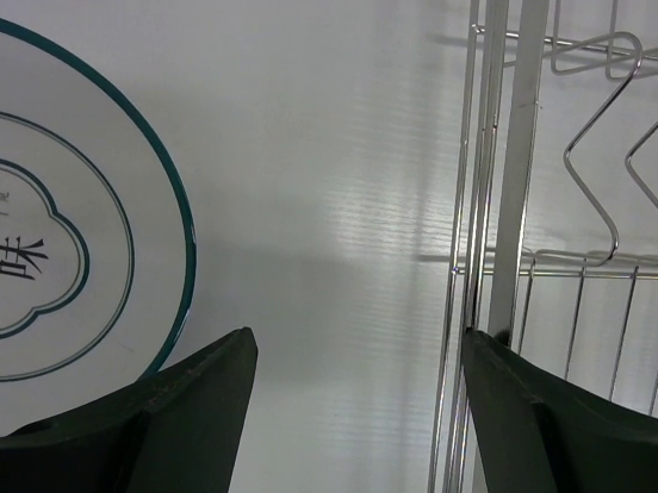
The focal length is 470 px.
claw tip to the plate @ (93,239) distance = 14.1 centimetres
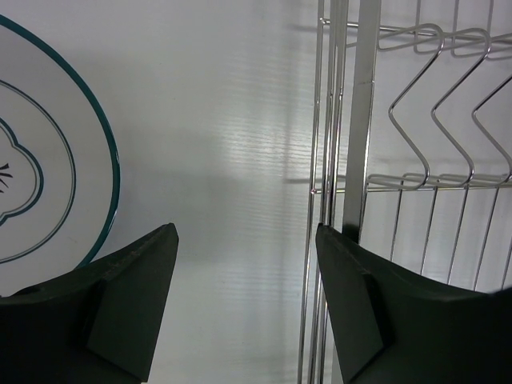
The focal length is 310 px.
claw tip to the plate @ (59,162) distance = 13.4 centimetres
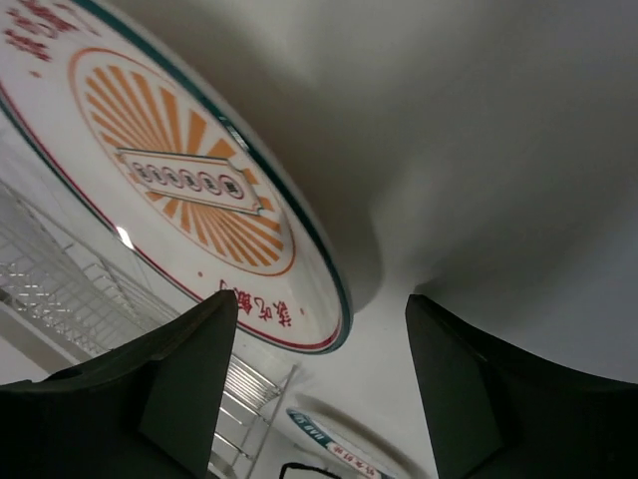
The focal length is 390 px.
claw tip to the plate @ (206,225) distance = 8.5 centimetres
